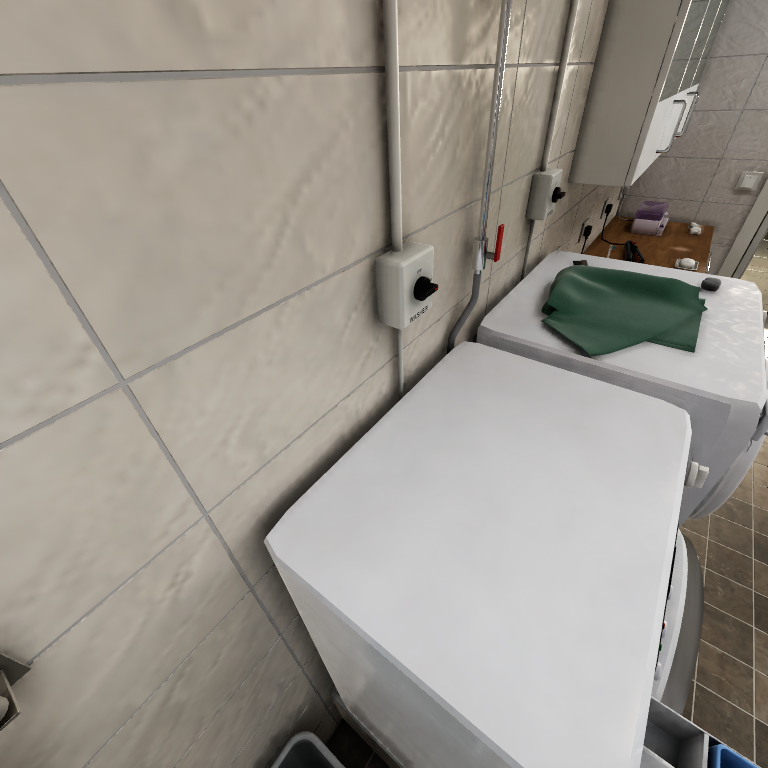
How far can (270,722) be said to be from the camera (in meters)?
0.784

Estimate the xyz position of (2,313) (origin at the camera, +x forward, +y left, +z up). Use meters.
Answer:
(0.243, 0.248, 0.046)

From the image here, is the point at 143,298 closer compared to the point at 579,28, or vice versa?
the point at 143,298

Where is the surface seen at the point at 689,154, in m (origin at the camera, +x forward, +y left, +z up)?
(1.951, -1.596, 1.199)

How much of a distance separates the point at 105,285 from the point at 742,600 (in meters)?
2.108

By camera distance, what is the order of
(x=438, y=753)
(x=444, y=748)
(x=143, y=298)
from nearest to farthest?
(x=143, y=298) → (x=444, y=748) → (x=438, y=753)

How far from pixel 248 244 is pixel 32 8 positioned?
186mm

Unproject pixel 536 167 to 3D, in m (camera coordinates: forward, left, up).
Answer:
(0.929, -0.379, 0.538)

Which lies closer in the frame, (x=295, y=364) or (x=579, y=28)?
(x=295, y=364)

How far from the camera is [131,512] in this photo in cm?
36.5

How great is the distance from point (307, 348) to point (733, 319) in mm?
977

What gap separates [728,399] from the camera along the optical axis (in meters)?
0.658

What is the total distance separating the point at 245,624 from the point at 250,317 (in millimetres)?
492

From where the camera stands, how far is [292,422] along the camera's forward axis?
20.17 inches

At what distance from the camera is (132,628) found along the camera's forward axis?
16.26 inches

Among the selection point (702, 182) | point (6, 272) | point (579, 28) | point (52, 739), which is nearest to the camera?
point (6, 272)

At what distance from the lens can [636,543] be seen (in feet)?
1.526

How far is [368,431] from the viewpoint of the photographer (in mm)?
640

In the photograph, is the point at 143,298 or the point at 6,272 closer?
the point at 6,272

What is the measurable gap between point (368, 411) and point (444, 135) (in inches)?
17.94

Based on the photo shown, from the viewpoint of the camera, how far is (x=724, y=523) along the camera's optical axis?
5.364 ft

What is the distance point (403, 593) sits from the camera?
1.423ft

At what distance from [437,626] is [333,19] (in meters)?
0.625
